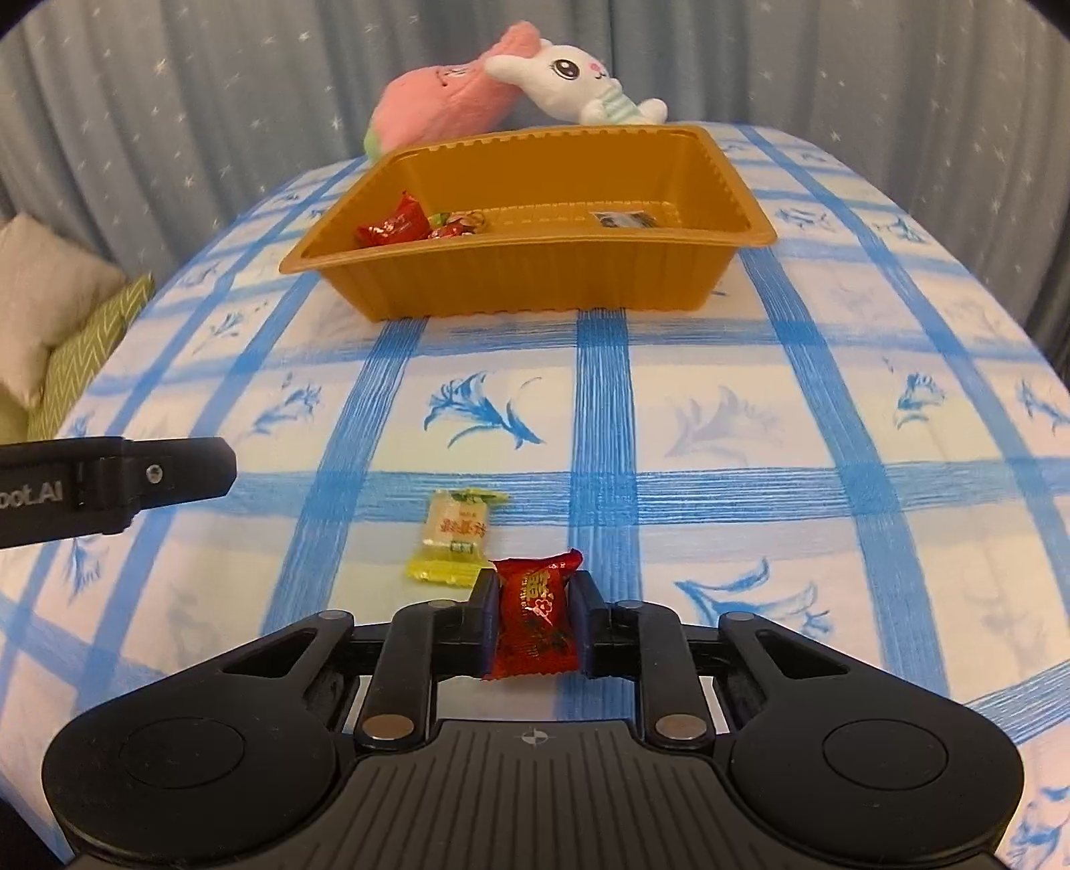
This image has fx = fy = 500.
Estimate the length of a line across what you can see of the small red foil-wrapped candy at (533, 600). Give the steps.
Real size ≈ 3.4 cm
Edges: (532, 675), (535, 558)
Size in the image = √((535 - 532)² + (675 - 558)²) = 117 px
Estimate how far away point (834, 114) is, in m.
0.560
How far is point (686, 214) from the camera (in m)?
0.331
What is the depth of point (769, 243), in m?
0.203
